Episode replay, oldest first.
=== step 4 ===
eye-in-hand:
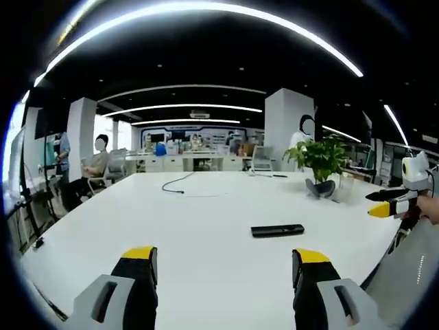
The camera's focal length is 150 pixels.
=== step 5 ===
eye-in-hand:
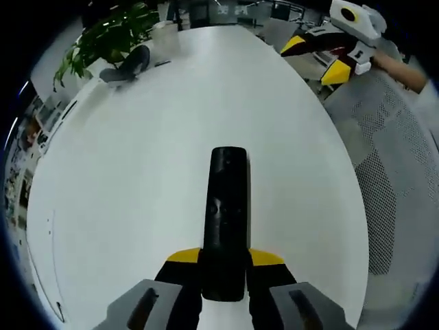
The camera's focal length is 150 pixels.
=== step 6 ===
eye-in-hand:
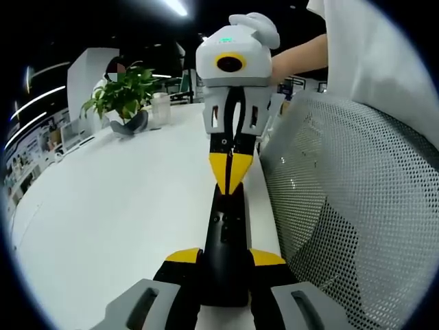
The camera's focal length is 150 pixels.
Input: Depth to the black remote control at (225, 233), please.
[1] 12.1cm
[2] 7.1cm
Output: [1] 12.1cm
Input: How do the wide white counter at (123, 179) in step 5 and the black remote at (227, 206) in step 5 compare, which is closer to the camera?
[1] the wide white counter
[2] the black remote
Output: [2] the black remote
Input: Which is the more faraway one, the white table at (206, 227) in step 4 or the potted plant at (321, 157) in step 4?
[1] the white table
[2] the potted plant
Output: [2] the potted plant
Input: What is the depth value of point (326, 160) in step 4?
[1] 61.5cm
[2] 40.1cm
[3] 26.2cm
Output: [1] 61.5cm
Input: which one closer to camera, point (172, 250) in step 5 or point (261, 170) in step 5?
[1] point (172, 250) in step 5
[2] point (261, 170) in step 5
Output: [1] point (172, 250) in step 5
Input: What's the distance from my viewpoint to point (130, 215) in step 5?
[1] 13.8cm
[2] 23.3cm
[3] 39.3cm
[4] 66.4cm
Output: [1] 13.8cm
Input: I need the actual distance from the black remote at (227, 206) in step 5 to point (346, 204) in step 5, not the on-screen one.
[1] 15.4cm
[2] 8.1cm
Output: [1] 15.4cm
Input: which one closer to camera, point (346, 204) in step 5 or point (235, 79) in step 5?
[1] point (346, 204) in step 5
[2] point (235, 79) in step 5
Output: [1] point (346, 204) in step 5
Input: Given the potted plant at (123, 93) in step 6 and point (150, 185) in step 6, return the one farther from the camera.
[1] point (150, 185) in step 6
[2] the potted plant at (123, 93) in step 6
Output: [2] the potted plant at (123, 93) in step 6
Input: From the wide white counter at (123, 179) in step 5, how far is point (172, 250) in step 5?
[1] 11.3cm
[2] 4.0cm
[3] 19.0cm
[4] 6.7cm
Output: [1] 11.3cm
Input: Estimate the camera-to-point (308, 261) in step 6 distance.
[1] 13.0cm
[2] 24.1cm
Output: [1] 13.0cm
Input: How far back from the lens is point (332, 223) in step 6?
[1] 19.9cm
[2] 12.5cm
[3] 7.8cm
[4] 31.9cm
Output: [2] 12.5cm
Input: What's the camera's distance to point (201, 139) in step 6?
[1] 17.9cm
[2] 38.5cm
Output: [2] 38.5cm
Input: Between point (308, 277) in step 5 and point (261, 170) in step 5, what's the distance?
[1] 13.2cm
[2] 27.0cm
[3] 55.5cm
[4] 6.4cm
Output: [1] 13.2cm
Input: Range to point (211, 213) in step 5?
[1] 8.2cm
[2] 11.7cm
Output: [2] 11.7cm
